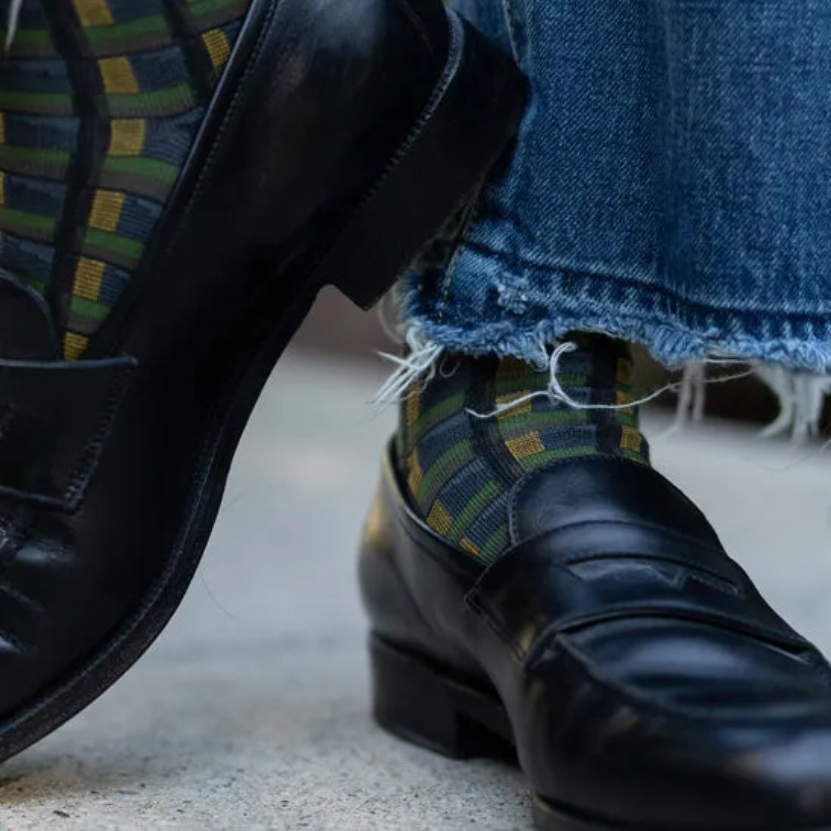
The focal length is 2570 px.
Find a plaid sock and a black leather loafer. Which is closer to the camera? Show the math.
Plaid sock: pixel (510, 437), depth ≈ 96.4 cm
Black leather loafer: pixel (633, 686), depth ≈ 83.7 cm
Comparison: 83.7 < 96.4
Closer: black leather loafer
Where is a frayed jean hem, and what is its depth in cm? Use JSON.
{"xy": [684, 346], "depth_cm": 93.9}
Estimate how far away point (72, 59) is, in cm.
90.7
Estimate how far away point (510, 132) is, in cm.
97.9
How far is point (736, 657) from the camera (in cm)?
84.8
